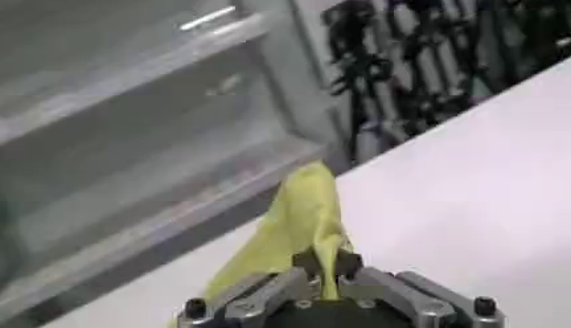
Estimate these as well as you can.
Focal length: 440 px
Query: What's the straight distance from pixel column 159, row 230 over to pixel column 179, row 135? (in feet) Reply in plain English.
Result: 1.4ft
Query: Depth of pixel column 159, row 230 from the viewer? (in feet) Reply in plain English.
Result: Roughly 3.5ft from the viewpoint.
Query: How far into the scene is pixel column 228, row 135, counting from the camera? (in feet) Reply in plain English.
Result: Roughly 4.8ft from the viewpoint.
Query: distance from camera to pixel column 179, row 135? (in feet) Reply in plain English.
Result: About 4.6ft from the camera.
Query: How far away does pixel column 443, row 53 sit from the point where this was shot? (in feet) Reply in plain English.
Result: Its depth is about 4.9ft.
Query: I need the actual distance from pixel column 177, row 73 to pixel column 443, row 53, not the on-screen one. (in feet) Reply in plain English.
Result: It comes to 2.9ft.
